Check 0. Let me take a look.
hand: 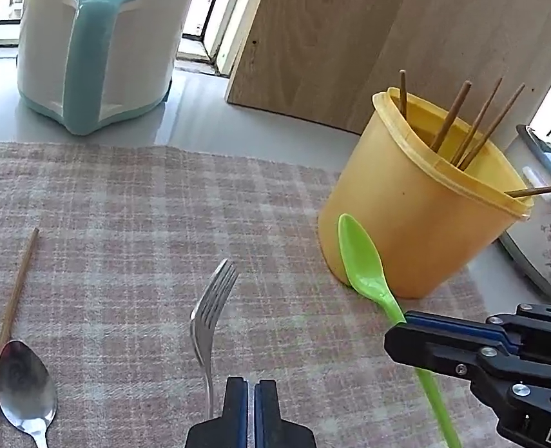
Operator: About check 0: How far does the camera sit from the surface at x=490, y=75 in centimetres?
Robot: About 54.7 centimetres.
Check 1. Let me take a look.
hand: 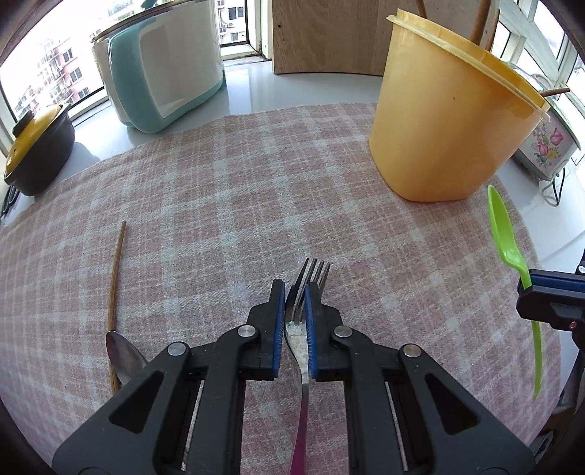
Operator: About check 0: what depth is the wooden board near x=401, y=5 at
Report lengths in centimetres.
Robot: About 44.6 centimetres.
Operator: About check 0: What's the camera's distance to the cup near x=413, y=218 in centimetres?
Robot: About 26.5 centimetres.
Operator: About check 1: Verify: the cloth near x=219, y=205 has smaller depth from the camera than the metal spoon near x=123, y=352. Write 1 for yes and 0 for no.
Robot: 0
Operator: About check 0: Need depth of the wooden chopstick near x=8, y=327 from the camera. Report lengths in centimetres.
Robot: About 19.4 centimetres.
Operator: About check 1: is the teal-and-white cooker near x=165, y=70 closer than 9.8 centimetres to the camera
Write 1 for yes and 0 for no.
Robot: 0
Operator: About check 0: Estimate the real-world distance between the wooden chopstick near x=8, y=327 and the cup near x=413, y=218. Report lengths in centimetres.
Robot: About 27.3 centimetres.
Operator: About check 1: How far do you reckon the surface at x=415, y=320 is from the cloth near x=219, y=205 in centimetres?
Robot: About 17.0 centimetres.
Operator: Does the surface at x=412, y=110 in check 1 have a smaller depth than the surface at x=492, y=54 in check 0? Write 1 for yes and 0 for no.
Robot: 1
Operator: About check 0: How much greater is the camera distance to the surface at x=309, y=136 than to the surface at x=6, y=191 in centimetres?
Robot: About 23.9 centimetres.
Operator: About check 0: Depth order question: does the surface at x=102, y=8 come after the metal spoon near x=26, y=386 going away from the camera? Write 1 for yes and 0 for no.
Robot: 1
